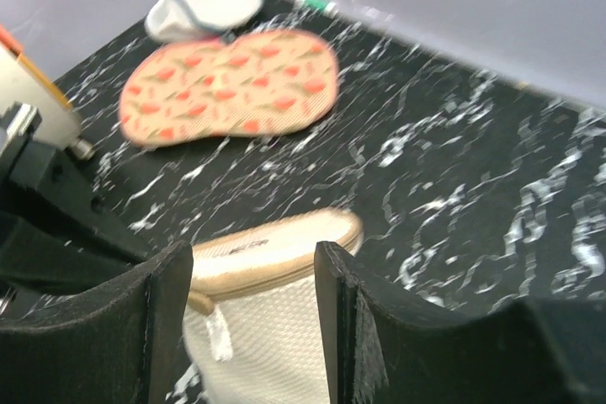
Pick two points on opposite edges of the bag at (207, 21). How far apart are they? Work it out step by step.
True size ≈ 17.8 cm
Edges: (145, 21), (248, 21)
Apparent size = 248 − 145 = 103 px
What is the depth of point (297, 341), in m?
0.20
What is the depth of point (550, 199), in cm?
37.7
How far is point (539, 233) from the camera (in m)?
0.36
